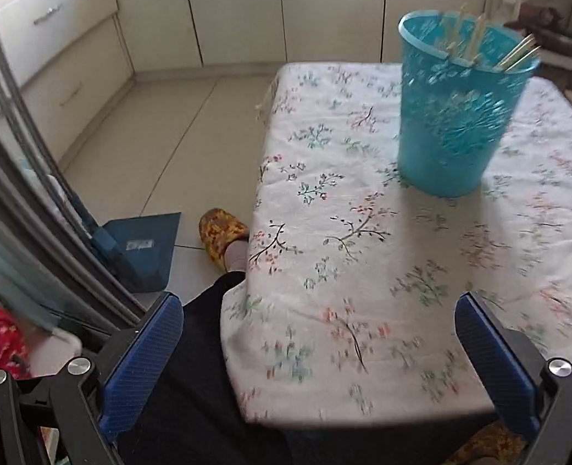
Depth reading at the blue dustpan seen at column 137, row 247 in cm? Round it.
Roughly 84cm.
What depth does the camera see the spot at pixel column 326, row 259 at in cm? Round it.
I'd estimate 29cm.
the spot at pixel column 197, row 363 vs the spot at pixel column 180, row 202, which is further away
The spot at pixel column 180, row 202 is further.
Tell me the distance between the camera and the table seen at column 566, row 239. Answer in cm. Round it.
It's about 26cm away.
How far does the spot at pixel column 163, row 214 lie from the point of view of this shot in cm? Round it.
About 92cm.
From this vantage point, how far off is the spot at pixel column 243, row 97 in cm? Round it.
Looks like 121cm.
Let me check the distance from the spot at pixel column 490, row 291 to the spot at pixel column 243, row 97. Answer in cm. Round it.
approx 117cm
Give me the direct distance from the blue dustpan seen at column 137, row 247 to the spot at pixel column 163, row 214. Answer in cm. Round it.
Close to 13cm.
